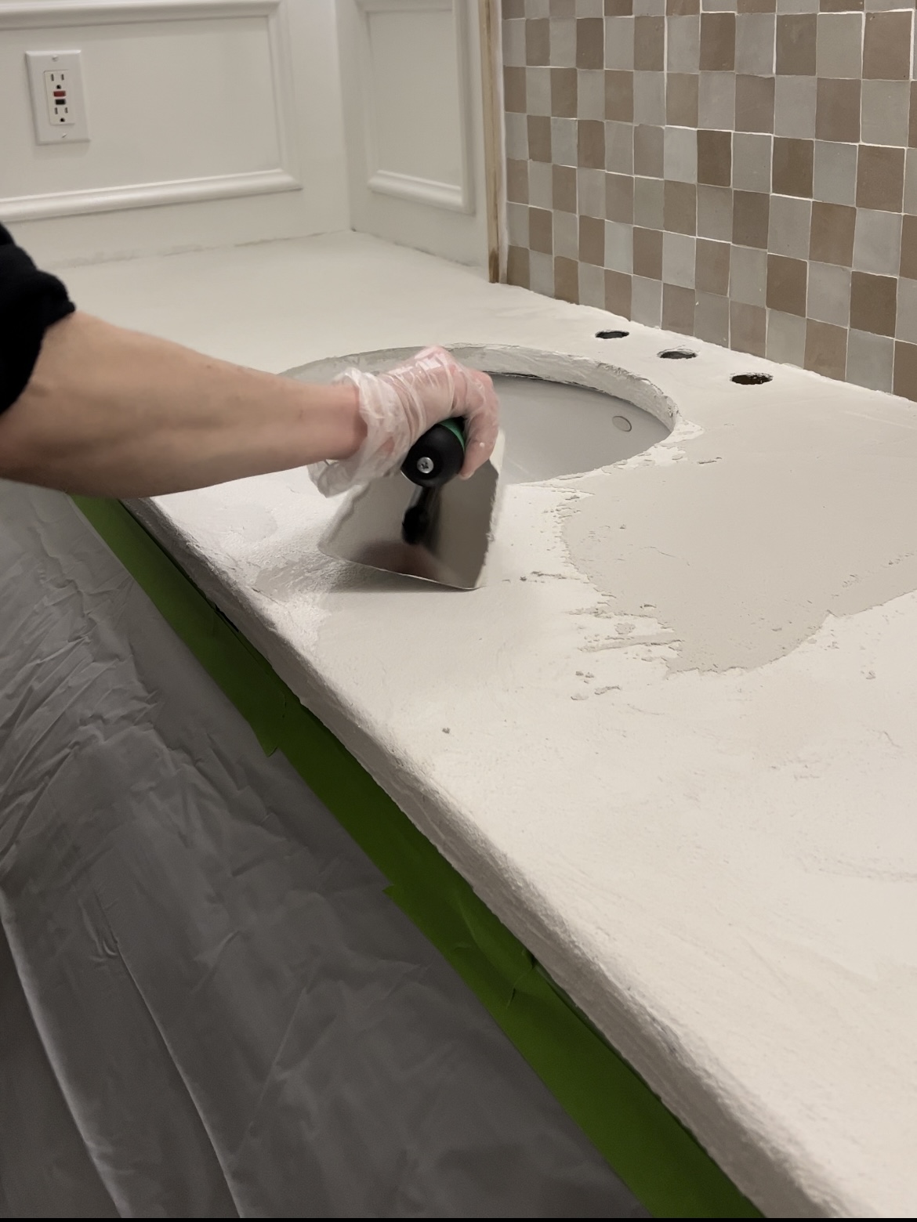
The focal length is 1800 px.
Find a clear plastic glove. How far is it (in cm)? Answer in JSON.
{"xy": [412, 417], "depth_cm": 128.4}
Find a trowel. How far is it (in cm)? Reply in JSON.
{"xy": [422, 515], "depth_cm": 132.7}
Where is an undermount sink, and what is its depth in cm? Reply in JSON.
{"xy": [547, 408], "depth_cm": 177.6}
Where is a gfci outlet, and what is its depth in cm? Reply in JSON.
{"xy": [56, 97], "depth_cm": 219.5}
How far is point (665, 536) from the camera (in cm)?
131.2
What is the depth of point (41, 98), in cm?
218.7
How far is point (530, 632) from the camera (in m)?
1.208
